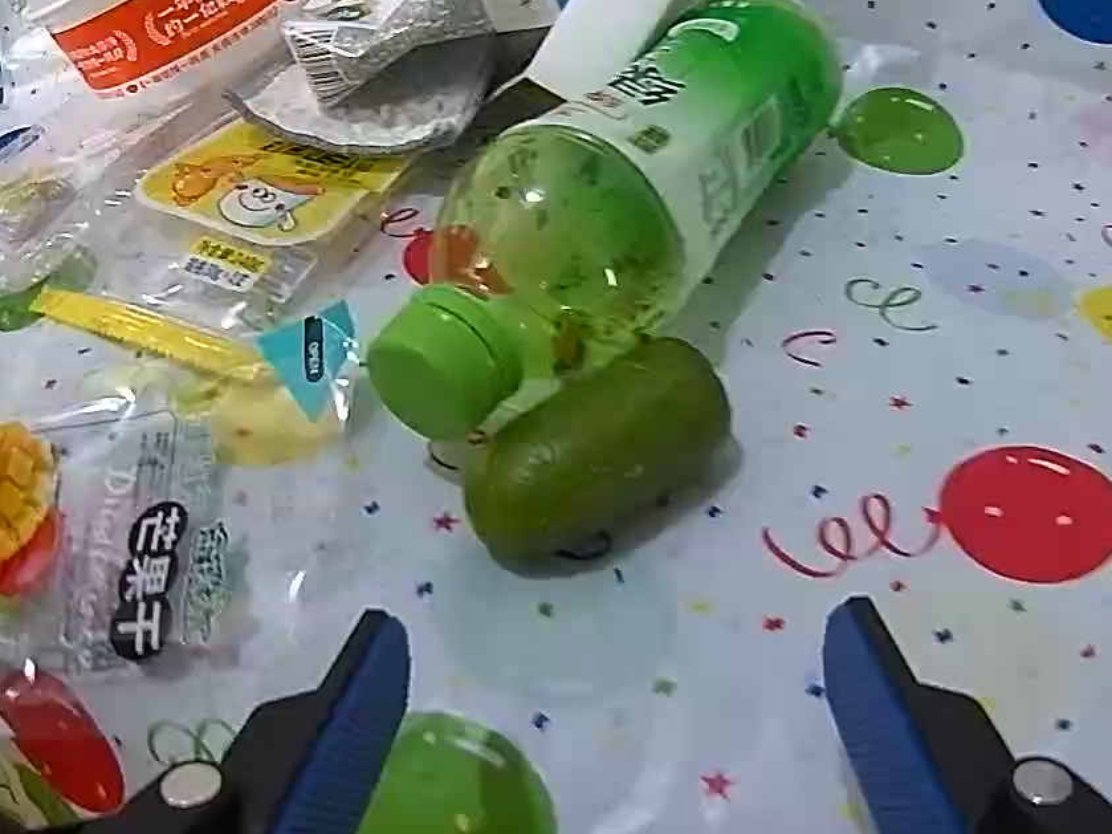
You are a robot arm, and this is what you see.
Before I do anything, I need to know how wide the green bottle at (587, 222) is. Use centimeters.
roughly 5.8cm
